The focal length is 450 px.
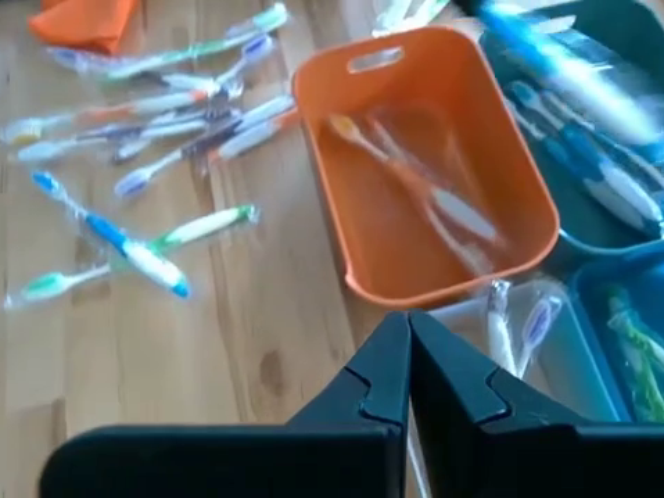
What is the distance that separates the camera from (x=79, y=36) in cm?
45.1

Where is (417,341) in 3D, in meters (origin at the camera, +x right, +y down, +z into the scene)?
(0.017, 0.018, 0.085)

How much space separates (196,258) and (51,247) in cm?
12.4

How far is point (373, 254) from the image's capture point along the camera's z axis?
0.359 meters

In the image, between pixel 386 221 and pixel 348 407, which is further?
pixel 386 221

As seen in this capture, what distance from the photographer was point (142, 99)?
42.7 centimetres

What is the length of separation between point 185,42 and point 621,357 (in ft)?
1.559

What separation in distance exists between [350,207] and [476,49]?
15.5 centimetres

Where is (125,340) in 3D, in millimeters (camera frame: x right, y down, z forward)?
(-160, 71, 364)

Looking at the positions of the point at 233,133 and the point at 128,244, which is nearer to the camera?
the point at 128,244

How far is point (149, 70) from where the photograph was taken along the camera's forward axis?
0.437m

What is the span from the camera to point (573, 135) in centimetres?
35.3

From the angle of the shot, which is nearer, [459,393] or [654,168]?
[459,393]

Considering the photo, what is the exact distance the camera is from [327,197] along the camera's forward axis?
0.334m

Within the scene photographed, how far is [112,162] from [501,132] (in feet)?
1.090

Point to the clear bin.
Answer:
(551, 340)

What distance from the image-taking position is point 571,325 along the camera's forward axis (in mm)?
275

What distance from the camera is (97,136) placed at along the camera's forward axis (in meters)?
0.422
